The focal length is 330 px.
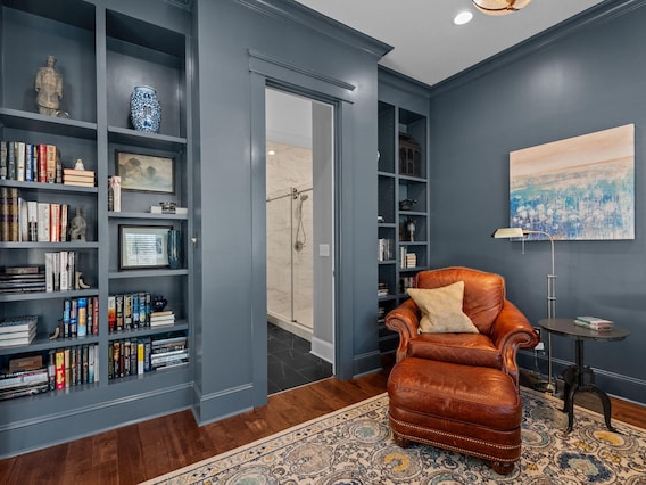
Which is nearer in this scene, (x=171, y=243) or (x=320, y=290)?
(x=171, y=243)

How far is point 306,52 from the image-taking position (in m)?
2.70

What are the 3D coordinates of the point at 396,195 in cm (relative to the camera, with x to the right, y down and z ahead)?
(80, -52, 363)

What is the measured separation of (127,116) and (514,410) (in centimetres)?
313

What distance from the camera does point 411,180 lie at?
3.97 metres

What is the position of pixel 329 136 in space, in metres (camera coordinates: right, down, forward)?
(0.06, -1.03, 3.19)

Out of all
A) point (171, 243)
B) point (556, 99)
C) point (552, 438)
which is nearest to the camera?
point (552, 438)

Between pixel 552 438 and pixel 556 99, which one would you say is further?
pixel 556 99

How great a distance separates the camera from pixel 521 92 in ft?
10.6

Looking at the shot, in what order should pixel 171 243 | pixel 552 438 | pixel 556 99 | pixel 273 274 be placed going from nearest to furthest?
1. pixel 552 438
2. pixel 171 243
3. pixel 556 99
4. pixel 273 274

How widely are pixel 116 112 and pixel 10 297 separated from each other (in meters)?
1.44

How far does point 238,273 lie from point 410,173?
2498 millimetres

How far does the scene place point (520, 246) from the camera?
10.6 feet

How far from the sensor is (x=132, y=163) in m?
2.47

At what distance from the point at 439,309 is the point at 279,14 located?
8.39 ft

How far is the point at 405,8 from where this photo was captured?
259cm

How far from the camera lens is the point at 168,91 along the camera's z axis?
2.62 metres

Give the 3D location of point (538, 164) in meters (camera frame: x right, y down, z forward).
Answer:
(1.94, -0.70, 3.04)

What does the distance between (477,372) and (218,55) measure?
2645mm

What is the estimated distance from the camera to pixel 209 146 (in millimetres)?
2251

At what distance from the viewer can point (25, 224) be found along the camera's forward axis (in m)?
2.01

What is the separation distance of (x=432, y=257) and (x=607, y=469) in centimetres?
247

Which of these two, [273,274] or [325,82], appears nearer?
[325,82]
